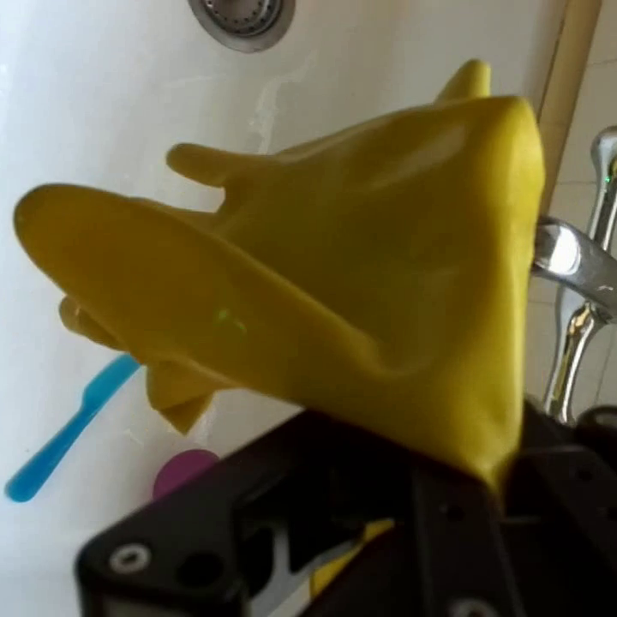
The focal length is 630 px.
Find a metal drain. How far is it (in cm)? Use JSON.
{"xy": [230, 28], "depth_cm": 58.7}
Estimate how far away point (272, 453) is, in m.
0.11
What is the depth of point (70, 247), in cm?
12.5
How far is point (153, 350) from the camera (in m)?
0.12
